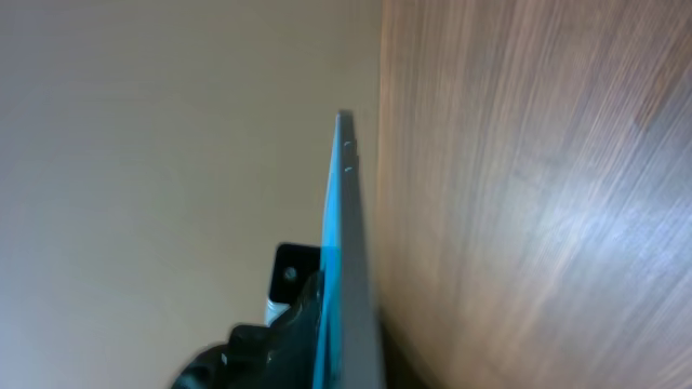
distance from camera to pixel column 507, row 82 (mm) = 403
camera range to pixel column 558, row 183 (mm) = 389
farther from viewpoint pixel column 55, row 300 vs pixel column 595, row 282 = pixel column 55, row 300
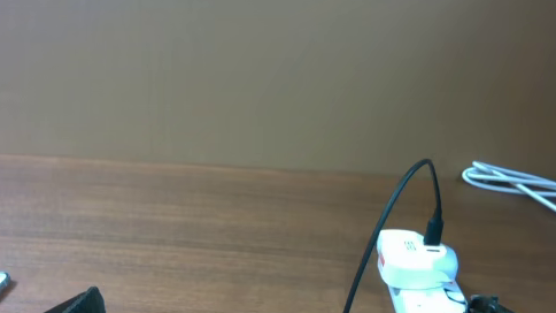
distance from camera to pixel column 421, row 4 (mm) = 542
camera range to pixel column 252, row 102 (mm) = 605
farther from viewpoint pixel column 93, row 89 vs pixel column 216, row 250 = pixel column 93, row 89
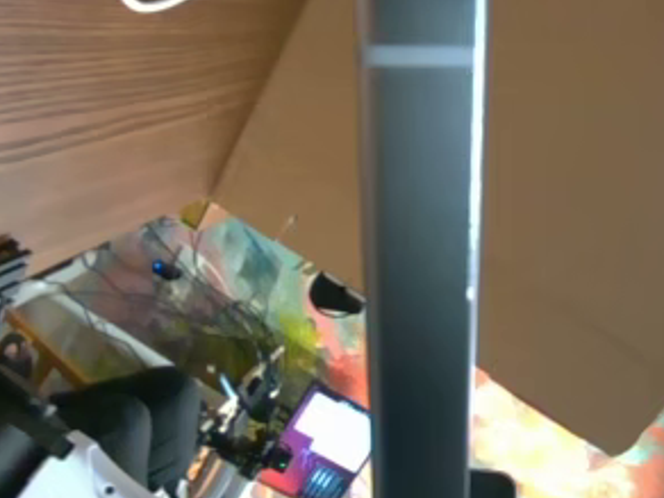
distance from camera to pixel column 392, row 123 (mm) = 55
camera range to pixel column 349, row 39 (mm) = 869
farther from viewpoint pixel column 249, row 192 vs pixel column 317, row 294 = pixel column 317, row 294
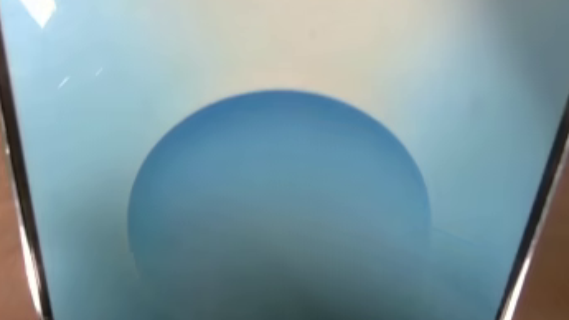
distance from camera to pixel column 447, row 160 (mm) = 70
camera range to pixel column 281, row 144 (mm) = 68
